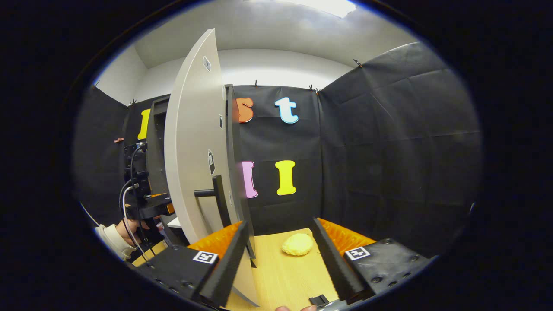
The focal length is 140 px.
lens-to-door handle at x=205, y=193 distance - 10.4 cm
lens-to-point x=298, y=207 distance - 74.1 cm
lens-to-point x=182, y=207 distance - 7.5 cm
